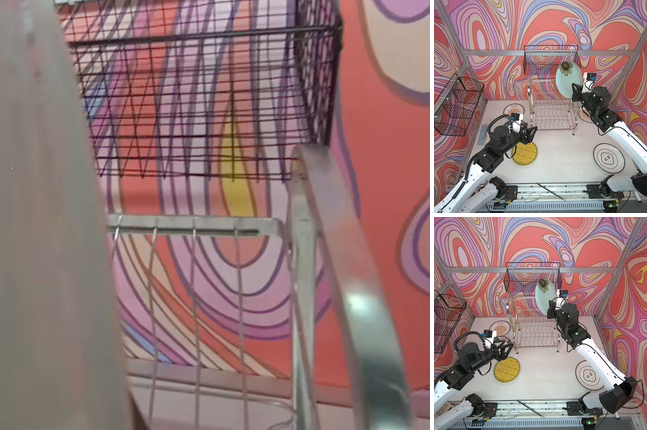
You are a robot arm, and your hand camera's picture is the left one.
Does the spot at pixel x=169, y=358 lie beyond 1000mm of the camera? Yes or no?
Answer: no
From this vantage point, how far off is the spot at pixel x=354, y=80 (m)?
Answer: 0.465m
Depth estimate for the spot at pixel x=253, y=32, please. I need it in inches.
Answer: 9.5in
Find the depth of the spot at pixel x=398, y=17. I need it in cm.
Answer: 43.3cm
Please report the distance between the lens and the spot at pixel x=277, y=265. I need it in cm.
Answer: 58.3cm
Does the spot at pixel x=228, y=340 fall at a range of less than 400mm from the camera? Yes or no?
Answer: no
